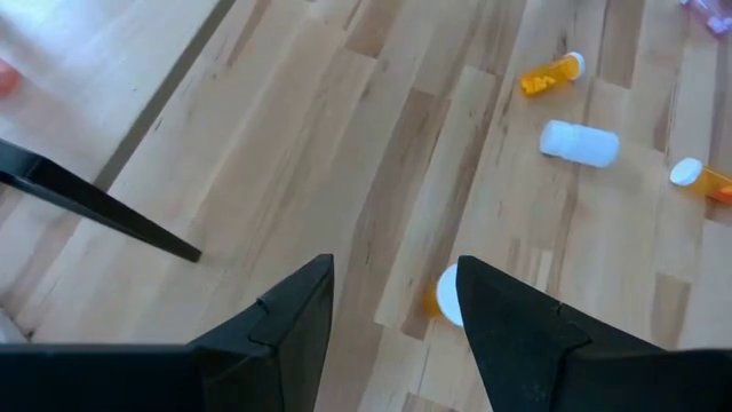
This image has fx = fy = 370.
- Does the orange white-capped bottle located at (445, 299) lie closer than 8 cm to the tips of the claw? (yes/no)
- No
